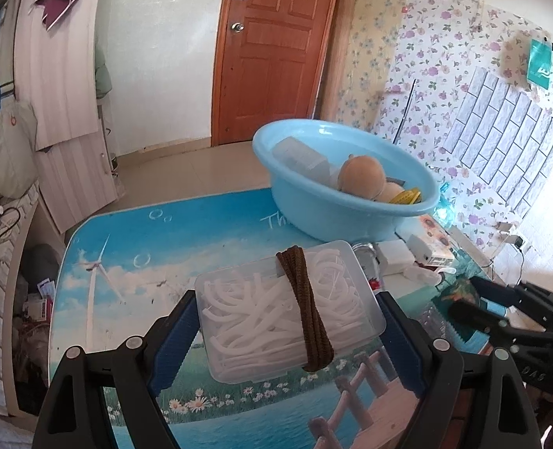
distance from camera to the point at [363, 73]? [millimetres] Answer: approx. 1431 millimetres
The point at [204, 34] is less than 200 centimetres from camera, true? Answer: yes
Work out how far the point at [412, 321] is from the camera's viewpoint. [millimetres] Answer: approx. 79 millimetres
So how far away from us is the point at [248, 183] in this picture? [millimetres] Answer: approx. 1367 millimetres
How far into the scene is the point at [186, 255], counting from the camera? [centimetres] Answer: approx. 25.2 centimetres
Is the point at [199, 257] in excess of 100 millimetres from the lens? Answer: yes
